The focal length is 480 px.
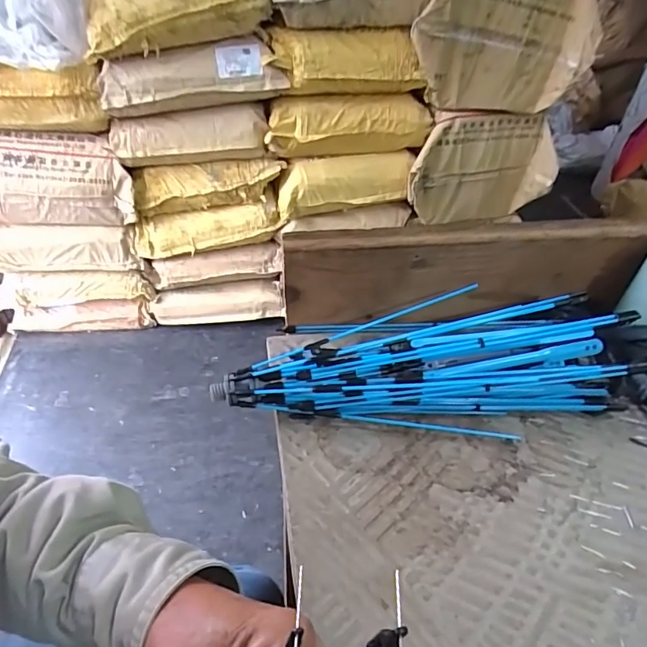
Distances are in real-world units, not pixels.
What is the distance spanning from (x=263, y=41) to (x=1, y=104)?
1.949 ft

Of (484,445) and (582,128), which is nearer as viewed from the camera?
(484,445)

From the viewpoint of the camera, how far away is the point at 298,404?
14.18 inches

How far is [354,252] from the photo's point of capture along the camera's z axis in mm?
395

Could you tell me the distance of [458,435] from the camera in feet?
1.210

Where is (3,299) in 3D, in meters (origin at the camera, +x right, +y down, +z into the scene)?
(-0.894, -0.066, 1.306)

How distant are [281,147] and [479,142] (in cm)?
52.2

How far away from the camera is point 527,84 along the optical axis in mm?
1216

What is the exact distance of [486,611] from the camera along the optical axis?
0.913 feet

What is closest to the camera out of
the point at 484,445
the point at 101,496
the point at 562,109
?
the point at 101,496

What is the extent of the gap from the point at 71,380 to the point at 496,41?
1376 millimetres

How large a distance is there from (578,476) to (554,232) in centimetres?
19.8

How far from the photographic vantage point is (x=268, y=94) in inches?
46.36

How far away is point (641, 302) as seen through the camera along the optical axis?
1.419ft

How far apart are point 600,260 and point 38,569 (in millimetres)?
472

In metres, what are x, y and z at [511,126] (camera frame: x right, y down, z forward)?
(0.488, -0.511, 1.301)

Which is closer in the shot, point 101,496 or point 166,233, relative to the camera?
point 101,496

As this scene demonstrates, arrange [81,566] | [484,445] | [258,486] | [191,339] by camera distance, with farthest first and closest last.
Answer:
[191,339]
[258,486]
[484,445]
[81,566]

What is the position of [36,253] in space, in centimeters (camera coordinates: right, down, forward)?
(-77.5, -18.7, 127.0)

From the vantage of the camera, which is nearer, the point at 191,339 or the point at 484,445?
the point at 484,445

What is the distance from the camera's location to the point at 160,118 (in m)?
1.149

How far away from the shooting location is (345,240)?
39.4cm

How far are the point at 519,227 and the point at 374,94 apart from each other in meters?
0.949
